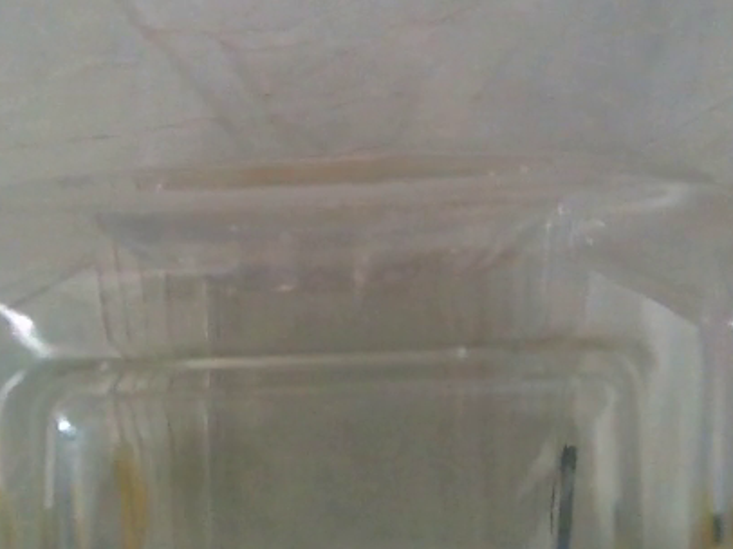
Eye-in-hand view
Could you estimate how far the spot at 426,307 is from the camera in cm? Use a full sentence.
Relative to the camera, the spot at 426,307 sits at a depth of 10.4 centimeters.

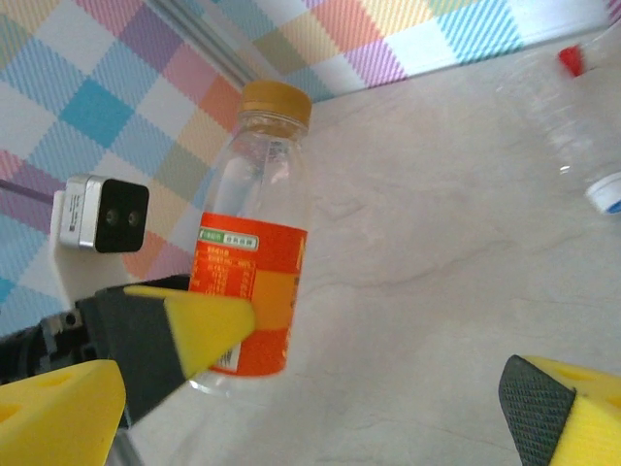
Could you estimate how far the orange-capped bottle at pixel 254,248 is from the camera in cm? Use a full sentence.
Relative to the camera, the orange-capped bottle at pixel 254,248 sits at a depth of 17.9 centimeters.

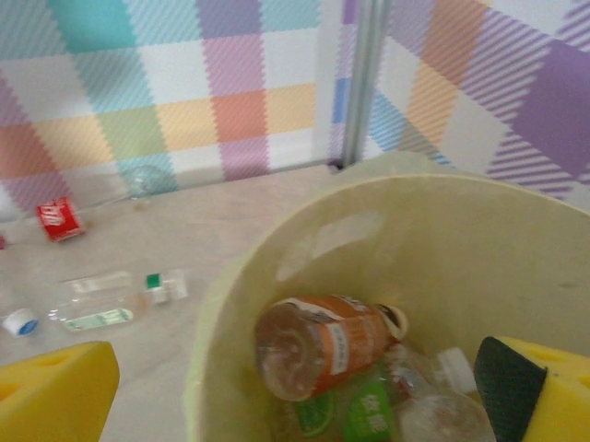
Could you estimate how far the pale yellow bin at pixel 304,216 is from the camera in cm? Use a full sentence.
Relative to the camera, the pale yellow bin at pixel 304,216 sits at a depth of 21.7 centimeters.

